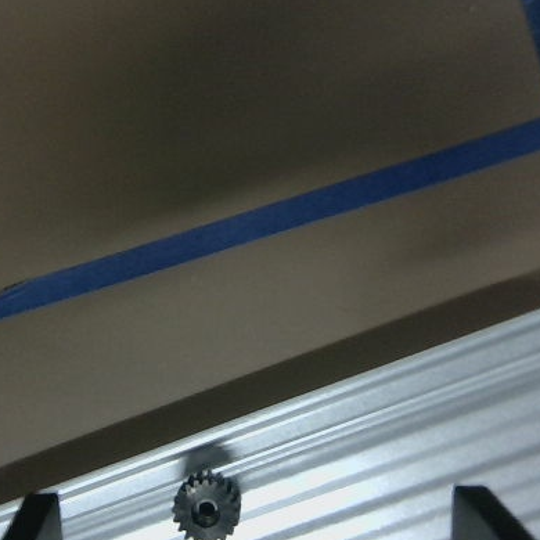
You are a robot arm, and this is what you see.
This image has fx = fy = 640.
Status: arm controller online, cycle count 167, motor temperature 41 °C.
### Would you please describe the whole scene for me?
A brownish flat surface fills the upper part of the view, crossed by a diagonal blue strip. Below it is a shiny, ridged silvery surface with a small dark toothed wheel near the bottom edge. Dark gripper tips show in the two lower corners.

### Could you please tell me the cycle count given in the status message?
167 cycles

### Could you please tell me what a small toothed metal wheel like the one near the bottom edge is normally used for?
Transmitting rotation between machine parts

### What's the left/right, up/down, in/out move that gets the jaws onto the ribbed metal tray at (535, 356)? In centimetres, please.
9.1 cm to the right, 2.9 cm up and 4.3 cm forward

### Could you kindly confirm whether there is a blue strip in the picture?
Yes, a blue strip runs diagonally across the picture.

